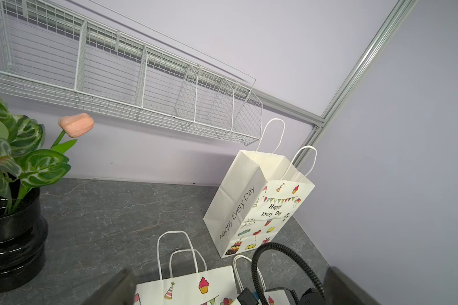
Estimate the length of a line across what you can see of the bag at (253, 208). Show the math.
True size ≈ 34.8 cm
Edges: (227, 256), (283, 156)
Apparent size = √((283 - 227)² + (256 - 156)²) = 115 px
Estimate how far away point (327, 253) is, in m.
0.79
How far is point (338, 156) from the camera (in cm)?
81.2
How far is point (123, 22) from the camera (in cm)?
43.0
